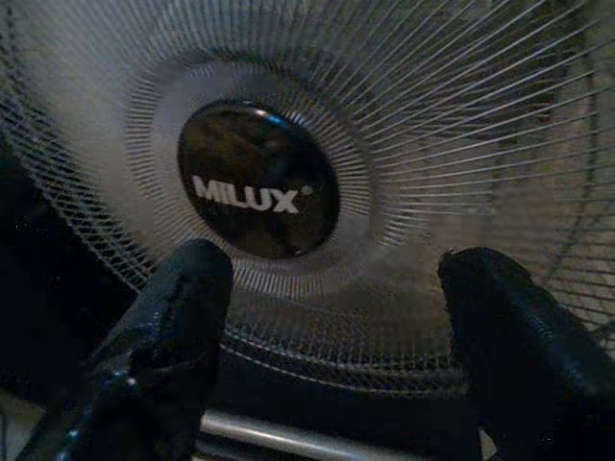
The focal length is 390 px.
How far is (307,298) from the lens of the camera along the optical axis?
24.1 cm

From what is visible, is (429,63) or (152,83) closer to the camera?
(429,63)

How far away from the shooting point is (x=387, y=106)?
0.141 metres

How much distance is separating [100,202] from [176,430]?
0.783 feet

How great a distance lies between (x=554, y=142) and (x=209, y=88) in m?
0.132

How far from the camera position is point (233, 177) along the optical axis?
16.6 centimetres

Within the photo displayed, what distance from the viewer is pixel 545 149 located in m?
0.133

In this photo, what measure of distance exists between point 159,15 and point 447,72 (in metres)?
0.114

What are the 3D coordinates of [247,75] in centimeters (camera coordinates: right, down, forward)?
(-2.4, -6.0, 15.4)

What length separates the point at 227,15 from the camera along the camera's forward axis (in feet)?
0.477

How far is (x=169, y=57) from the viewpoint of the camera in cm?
16.5

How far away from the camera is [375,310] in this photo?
231mm

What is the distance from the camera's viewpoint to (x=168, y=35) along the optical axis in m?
0.159

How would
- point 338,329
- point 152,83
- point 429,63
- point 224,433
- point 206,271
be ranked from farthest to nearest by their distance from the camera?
point 224,433, point 338,329, point 152,83, point 429,63, point 206,271

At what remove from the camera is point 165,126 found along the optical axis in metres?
0.183

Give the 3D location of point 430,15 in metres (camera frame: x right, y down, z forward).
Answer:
(0.037, -0.064, 0.119)

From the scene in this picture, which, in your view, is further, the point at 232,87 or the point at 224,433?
the point at 224,433

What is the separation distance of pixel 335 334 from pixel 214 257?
18.8 cm

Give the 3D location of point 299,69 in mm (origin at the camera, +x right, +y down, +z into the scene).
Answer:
(-3, -58, 145)

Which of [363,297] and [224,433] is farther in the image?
[224,433]

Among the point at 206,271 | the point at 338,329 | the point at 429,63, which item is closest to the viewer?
the point at 206,271

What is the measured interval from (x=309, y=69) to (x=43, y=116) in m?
0.182

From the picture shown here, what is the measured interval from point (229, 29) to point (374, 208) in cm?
9.2
